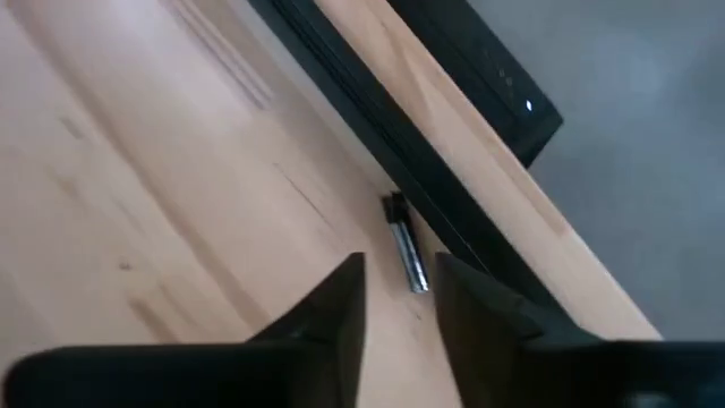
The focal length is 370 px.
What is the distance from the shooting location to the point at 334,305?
2.79 inches

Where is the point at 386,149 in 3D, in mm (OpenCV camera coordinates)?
(7, -23, 151)

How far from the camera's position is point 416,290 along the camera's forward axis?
15.7cm

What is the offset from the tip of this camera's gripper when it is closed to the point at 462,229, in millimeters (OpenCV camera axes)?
(27, -9, 37)

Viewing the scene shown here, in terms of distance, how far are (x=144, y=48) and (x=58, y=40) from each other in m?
0.046

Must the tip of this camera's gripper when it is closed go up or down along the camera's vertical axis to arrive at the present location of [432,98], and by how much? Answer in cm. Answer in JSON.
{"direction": "up", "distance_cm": 6.1}

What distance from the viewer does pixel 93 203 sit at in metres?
0.180

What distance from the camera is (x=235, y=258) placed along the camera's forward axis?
0.172m

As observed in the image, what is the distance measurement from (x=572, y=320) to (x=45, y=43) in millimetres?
272

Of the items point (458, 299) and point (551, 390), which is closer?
point (551, 390)

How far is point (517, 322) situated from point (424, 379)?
0.114 metres

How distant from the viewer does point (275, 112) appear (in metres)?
0.167

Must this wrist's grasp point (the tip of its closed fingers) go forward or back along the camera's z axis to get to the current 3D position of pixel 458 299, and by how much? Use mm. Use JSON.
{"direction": "back", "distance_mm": 27}

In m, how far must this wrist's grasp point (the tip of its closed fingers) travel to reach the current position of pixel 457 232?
0.046

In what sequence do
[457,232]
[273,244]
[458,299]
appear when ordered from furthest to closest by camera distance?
[273,244]
[457,232]
[458,299]

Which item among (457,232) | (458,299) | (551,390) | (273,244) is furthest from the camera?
(273,244)

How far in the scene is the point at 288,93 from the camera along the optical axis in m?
0.166

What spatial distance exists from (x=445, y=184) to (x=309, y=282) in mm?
76

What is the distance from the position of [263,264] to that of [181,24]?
119 mm

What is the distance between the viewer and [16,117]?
183 millimetres

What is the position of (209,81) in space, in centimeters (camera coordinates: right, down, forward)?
(-7.5, -5.8, 17.0)

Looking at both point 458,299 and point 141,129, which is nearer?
point 458,299

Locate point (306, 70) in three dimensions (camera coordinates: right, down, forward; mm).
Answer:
(-27, -58, 160)

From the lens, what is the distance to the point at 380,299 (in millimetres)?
164

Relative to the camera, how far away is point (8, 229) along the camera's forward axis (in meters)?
0.186

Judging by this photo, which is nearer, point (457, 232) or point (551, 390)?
point (551, 390)

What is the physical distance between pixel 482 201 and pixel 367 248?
5.3cm
